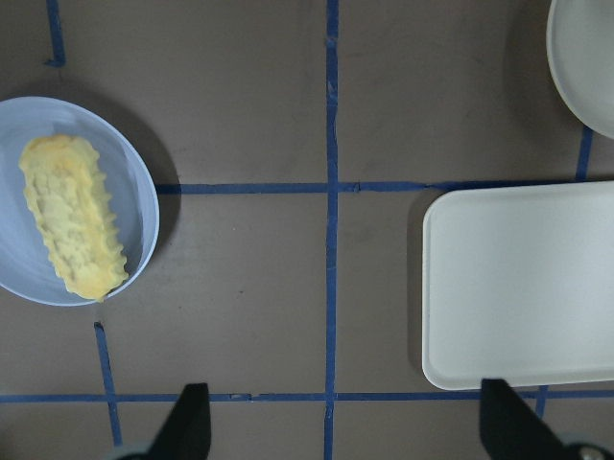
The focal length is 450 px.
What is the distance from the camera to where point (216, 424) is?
1.681 feet

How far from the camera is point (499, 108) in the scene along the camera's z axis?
409 millimetres

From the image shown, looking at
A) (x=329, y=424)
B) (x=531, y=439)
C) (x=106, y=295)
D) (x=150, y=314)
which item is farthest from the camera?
(x=329, y=424)

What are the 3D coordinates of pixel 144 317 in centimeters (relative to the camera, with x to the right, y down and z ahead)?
(-17.5, 9.3, 47.5)

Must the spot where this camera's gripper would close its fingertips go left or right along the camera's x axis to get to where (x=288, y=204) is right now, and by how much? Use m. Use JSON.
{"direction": "left", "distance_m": 0.032}

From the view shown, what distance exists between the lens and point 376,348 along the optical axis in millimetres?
482

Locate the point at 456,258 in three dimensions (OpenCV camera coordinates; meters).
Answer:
(0.147, 0.028, 0.447)

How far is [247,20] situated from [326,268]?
0.24 metres

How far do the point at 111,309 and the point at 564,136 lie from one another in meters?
0.48

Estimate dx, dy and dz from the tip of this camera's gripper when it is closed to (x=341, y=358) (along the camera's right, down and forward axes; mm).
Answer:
(23, 83, 326)

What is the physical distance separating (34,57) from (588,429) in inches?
27.56

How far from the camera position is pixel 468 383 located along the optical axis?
1.600 feet

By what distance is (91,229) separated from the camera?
15.73 inches

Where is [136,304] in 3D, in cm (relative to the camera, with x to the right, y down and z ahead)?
(-18.2, 7.8, 47.1)

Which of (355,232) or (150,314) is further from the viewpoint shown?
(150,314)

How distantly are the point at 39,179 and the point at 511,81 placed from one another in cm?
42.8

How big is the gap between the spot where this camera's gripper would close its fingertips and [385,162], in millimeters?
296

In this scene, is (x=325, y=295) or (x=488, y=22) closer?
(x=488, y=22)

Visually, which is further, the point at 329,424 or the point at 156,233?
the point at 329,424

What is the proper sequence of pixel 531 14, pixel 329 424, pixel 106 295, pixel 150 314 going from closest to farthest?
pixel 531 14 < pixel 106 295 < pixel 150 314 < pixel 329 424

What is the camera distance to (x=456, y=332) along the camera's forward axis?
471 millimetres

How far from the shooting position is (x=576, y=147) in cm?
41.9

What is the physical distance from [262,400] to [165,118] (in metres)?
0.32

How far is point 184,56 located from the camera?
1.303ft

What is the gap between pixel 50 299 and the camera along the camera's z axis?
0.44 metres

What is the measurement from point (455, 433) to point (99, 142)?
49.4cm

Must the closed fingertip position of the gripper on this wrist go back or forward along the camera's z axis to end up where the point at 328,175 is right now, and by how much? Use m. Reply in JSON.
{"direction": "forward", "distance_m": 0.268}
